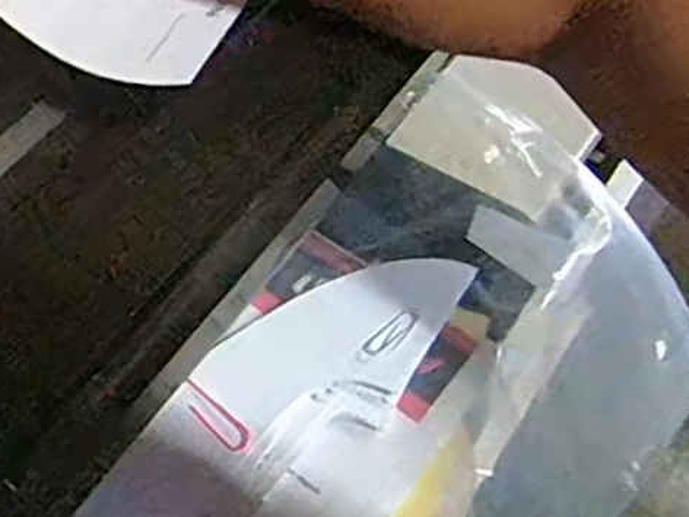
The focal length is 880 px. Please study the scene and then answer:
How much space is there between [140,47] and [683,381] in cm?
32.0

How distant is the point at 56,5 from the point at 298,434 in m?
0.191

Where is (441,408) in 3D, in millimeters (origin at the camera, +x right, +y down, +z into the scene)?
(42, 64, 381)

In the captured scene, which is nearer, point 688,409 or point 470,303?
point 470,303

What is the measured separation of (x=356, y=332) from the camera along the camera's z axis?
392 millimetres

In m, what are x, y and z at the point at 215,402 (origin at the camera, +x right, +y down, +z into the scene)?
(-0.055, 0.061, 0.372)

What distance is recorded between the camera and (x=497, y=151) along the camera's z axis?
44.8 centimetres

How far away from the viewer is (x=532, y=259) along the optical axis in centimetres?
42.2

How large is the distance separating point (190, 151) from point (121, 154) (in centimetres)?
2.6

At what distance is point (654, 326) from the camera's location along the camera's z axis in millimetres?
453

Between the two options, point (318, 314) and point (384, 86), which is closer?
point (384, 86)

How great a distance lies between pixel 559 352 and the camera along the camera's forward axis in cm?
41.0

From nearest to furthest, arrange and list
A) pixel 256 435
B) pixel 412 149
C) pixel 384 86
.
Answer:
1. pixel 384 86
2. pixel 256 435
3. pixel 412 149

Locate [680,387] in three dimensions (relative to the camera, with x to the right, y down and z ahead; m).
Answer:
(0.170, 0.065, 0.454)

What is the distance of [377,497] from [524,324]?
0.106m

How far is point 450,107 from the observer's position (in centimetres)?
44.8

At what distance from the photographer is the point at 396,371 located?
0.383 meters

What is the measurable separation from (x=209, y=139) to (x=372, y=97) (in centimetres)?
6.4

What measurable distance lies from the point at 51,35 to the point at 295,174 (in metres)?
0.105

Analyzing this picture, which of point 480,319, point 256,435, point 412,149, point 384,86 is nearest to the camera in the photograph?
point 384,86

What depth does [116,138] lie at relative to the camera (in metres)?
0.327

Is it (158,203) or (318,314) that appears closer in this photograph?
(158,203)

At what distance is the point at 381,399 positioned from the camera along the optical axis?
1.241 ft
